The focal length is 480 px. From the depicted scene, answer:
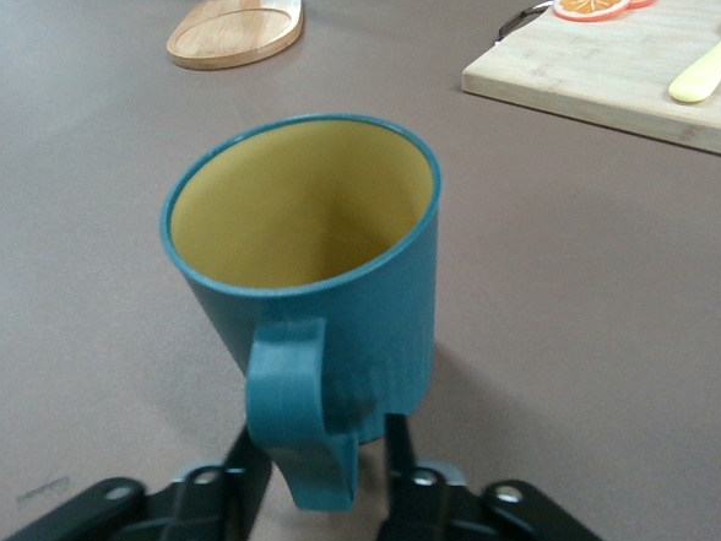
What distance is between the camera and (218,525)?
90 mm

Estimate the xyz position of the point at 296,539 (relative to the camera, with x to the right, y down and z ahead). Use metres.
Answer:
(-0.022, 0.093, 0.161)

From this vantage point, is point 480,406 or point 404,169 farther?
point 480,406

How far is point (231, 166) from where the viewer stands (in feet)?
0.520

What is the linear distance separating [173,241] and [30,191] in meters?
0.282

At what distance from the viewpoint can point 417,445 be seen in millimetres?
179

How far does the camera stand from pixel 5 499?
0.181 metres

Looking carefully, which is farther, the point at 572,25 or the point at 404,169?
the point at 572,25

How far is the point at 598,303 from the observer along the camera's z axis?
21.5 cm

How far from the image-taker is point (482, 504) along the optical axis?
0.359 feet

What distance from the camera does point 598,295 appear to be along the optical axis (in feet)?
0.716

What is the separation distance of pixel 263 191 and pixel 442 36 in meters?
0.347

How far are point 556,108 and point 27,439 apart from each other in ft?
1.158

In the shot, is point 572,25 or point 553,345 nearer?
point 553,345

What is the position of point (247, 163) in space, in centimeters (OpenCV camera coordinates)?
(-3.9, -3.6, 16.2)

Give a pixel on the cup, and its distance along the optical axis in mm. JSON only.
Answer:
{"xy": [303, 260], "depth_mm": 195}

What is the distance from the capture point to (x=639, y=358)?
19.4 cm

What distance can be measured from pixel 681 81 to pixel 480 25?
206mm
